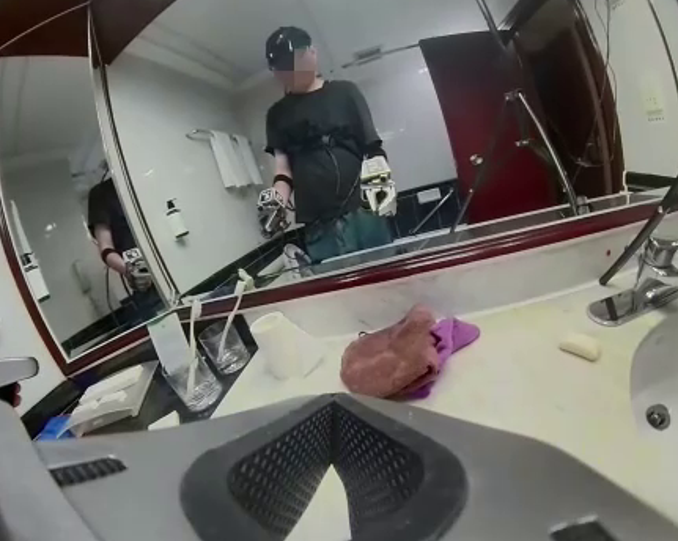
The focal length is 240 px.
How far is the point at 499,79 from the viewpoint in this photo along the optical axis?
1143 mm

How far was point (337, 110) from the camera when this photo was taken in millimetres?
864

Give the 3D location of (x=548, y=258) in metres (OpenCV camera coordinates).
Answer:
(0.362, -0.021, 0.333)

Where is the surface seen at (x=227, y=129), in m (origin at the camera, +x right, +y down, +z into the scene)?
(-0.771, -0.978, 1.412)

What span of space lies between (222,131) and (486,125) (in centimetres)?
175.1

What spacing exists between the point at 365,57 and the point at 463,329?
2286mm

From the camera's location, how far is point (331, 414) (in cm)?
9.3

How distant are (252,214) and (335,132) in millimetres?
893

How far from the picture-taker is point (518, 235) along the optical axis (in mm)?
338

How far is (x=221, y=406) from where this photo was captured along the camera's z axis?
0.36m

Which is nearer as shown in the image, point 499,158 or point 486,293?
point 486,293

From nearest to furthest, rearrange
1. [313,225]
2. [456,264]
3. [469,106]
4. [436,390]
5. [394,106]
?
[436,390]
[456,264]
[313,225]
[469,106]
[394,106]

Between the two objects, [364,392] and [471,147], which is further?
[471,147]

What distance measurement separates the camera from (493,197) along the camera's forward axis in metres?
1.42

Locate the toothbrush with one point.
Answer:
(191, 334)

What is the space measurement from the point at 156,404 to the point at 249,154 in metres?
1.58

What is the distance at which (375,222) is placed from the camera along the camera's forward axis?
1.04m

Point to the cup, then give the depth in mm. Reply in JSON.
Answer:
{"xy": [197, 384], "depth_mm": 365}

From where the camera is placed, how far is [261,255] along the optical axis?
61.38 inches
